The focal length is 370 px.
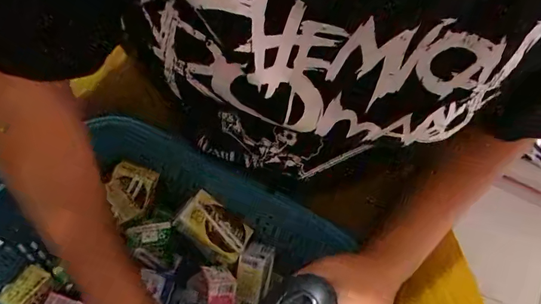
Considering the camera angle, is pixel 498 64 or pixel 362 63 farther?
pixel 362 63

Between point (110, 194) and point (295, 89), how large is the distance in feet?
0.979

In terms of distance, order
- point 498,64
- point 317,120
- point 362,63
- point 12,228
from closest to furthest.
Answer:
point 498,64
point 362,63
point 317,120
point 12,228

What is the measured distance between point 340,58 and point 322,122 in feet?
0.169

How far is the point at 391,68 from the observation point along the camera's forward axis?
0.231m

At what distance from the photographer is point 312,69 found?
24.2 centimetres

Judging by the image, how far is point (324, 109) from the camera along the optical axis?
25.9 cm

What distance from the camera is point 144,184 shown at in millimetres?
464

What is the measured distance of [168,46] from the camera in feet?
0.863

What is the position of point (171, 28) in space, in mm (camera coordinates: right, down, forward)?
(-67, -84, 252)

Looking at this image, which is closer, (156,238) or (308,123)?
(308,123)

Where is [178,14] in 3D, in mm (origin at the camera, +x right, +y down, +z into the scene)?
(-60, -90, 243)

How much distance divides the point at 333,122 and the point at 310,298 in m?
0.127

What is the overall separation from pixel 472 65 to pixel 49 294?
19.25 inches

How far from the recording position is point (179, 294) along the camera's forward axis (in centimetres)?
45.8

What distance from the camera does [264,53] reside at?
0.230 metres

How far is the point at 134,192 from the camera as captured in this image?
0.458 meters

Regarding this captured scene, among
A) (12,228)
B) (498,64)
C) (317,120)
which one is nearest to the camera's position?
(498,64)

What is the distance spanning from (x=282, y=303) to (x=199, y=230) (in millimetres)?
203

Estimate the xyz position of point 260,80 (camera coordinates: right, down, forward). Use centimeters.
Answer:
(-0.6, -4.6, 24.2)

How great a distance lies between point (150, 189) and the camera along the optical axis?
46.6 centimetres

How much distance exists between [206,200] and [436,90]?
1.023ft

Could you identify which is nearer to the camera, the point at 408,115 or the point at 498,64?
the point at 498,64
